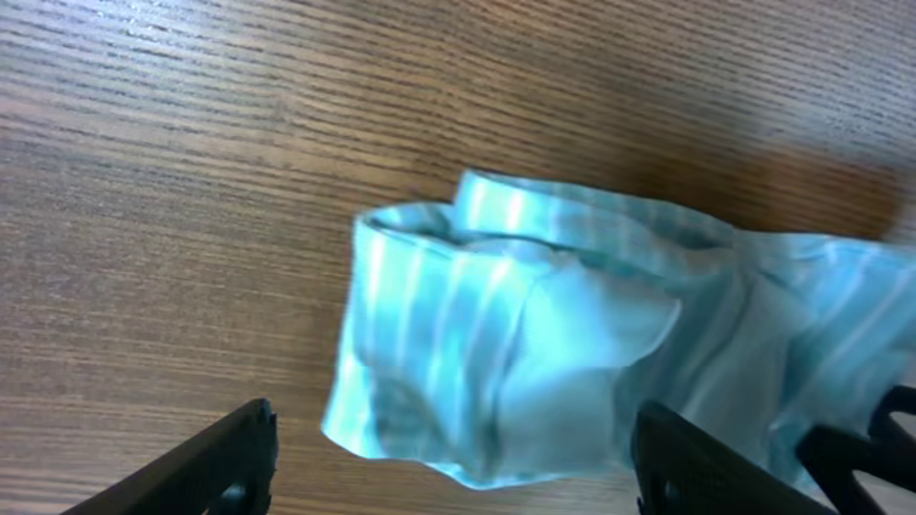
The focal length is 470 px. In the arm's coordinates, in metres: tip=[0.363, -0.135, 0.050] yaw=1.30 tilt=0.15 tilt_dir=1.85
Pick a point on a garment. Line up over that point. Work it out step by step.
Garment: pixel (561, 301)
Going straight down, the gripper lands at: (437, 317)
Gap right in the picture ≈ 0.034 m
Gap up in the picture ≈ 0.007 m
Picture right, in the arm's axes = (cos(yaw), sin(yaw)) = (cos(1.30), sin(1.30)) = (0.267, 0.964)
Picture up, in the arm's axes = (-sin(yaw), cos(yaw)) = (-0.964, 0.267)
Move = gap right · picture right + gap up · picture up = 0.034 · (0.267, 0.964) + 0.007 · (-0.964, 0.267) = (0.002, 0.035) m
New position = tip + move = (0.363, -0.135) + (0.002, 0.035) = (0.365, -0.100) m
Distance to move = √(0.002² + 0.035²) = 0.035 m
Already lined up (within 0.02 m)? 0.035 ≥ 0.02, so no
